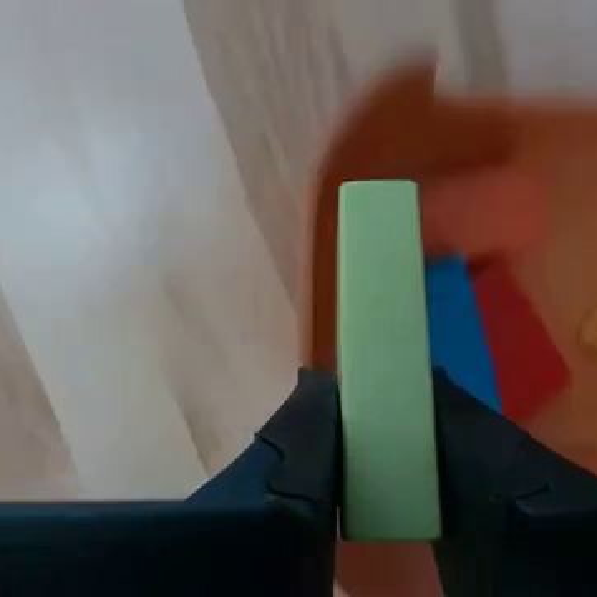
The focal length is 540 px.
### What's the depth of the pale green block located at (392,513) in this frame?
Depth: 8 centimeters.

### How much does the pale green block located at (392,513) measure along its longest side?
It's about 6 centimeters long.

